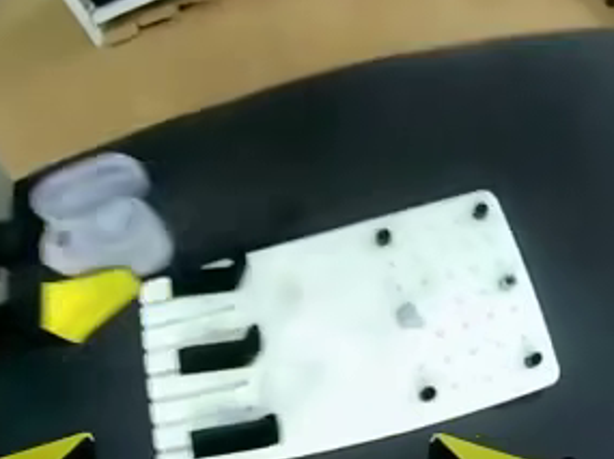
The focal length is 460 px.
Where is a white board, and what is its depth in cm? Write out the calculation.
Position in the image: (369, 322)
Edges: (309, 238), (365, 440)
Size in the image = √((365 − 309)² + (440 − 238)²) = 210 px
Actual size ≈ 15.5 cm
Distance from the camera = focal length × actual size / size in the image = 460 × 15.5 / 210 = 34.0 cm
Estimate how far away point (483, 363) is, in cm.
29.1
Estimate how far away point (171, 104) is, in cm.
148.8
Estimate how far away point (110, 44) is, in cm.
172.5
